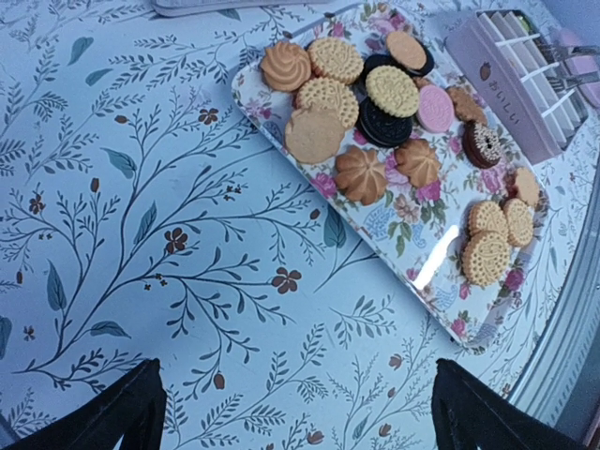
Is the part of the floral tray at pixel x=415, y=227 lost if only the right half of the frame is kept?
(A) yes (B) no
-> B
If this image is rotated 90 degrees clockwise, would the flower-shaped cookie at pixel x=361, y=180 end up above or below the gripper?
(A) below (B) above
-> A
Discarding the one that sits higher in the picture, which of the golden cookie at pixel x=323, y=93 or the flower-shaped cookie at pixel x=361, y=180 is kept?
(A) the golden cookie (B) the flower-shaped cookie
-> B
